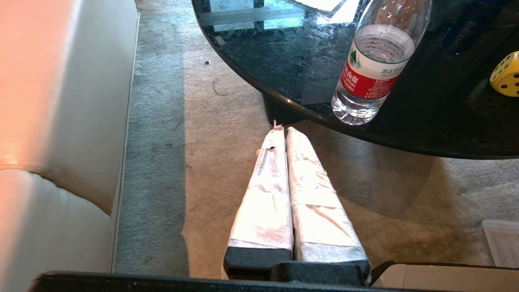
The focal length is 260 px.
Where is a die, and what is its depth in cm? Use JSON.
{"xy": [505, 73], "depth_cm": 39.0}
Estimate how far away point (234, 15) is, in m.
0.518
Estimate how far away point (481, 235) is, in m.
0.727
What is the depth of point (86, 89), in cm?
52.4
